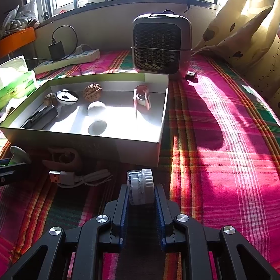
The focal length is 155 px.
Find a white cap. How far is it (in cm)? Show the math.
Position in the image: (140, 186)
Edges: (139, 170), (142, 204)
Apparent size = √((142 − 139)² + (204 − 170)²) = 34 px
Physical size ≈ 2.5 cm
Distance = focal length × physical size ÷ apparent size = 155 × 2.5 ÷ 34 = 11.4 cm
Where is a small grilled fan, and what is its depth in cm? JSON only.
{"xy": [161, 48], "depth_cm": 22.7}
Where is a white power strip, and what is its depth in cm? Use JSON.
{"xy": [71, 58], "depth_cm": 39.7}
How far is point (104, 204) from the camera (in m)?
0.129
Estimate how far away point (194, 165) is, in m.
0.150
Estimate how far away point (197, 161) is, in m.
0.152
